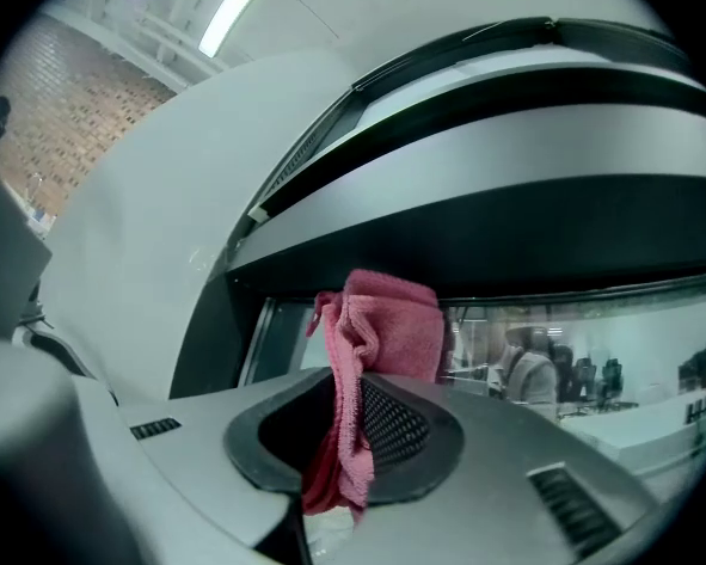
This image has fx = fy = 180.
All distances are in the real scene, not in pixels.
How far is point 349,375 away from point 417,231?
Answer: ~8.6 cm.
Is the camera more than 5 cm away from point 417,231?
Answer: Yes.
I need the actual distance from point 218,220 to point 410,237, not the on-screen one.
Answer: ~29.6 cm.
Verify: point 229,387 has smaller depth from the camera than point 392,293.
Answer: No.
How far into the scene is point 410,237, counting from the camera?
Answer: ~7.9 cm.
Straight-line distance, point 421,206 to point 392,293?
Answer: ~5.6 cm.
